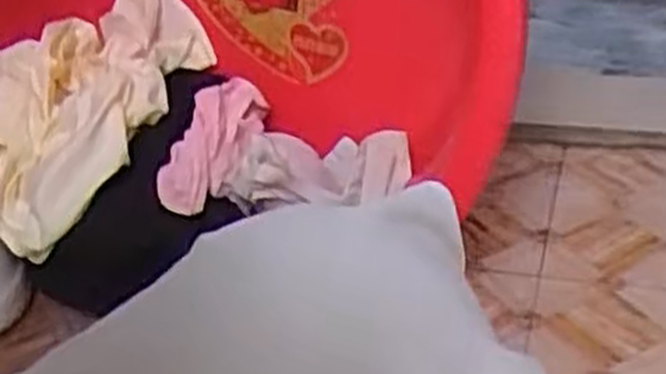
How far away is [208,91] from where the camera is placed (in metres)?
0.980

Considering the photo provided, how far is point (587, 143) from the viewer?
123.5cm

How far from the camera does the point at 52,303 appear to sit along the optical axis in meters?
0.991

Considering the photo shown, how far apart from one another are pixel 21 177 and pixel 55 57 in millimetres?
132

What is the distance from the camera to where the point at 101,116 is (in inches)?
37.74

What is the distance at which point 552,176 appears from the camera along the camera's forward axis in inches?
46.59

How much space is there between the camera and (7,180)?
986mm

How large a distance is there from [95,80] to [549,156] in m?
0.570

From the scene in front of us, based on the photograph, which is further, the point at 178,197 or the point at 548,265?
the point at 548,265

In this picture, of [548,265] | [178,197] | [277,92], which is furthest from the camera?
[277,92]

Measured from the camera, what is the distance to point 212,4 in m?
1.093

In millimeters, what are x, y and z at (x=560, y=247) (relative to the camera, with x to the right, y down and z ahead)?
(251, 67, 1076)

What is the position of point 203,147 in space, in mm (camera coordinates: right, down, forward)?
(-128, -39, 953)

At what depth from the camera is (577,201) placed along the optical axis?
1.149m

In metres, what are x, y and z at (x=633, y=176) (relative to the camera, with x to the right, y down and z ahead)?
(0.363, -0.013, 1.178)

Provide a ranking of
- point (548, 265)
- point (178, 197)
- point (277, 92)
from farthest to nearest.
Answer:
point (277, 92) → point (548, 265) → point (178, 197)

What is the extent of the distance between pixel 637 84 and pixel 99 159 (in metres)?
0.777

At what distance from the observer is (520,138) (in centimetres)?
124.7

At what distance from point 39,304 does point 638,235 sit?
65.3 centimetres

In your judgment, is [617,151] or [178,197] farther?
[617,151]

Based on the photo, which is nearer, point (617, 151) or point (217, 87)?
point (217, 87)

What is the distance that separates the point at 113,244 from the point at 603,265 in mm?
517

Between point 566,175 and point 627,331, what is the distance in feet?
0.932
